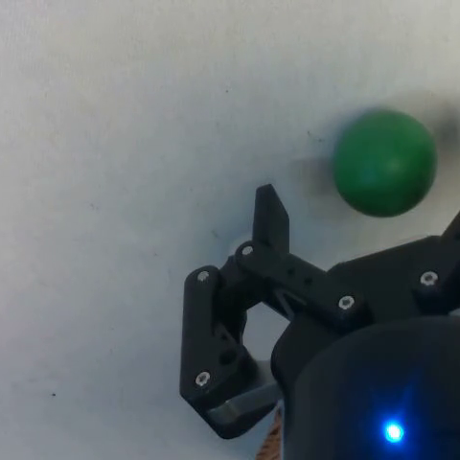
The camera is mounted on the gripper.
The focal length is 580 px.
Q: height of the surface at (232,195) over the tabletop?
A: Around 0.0 cm
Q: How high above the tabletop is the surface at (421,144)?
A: Around 3.0 cm
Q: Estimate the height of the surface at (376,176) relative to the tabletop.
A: Around 3.7 cm
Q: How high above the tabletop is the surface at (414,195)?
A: Around 3.7 cm
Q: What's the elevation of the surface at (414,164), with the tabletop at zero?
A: Around 3.5 cm
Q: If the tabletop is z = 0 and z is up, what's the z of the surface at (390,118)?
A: Around 2.1 cm
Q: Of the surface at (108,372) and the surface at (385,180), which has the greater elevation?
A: The surface at (385,180)
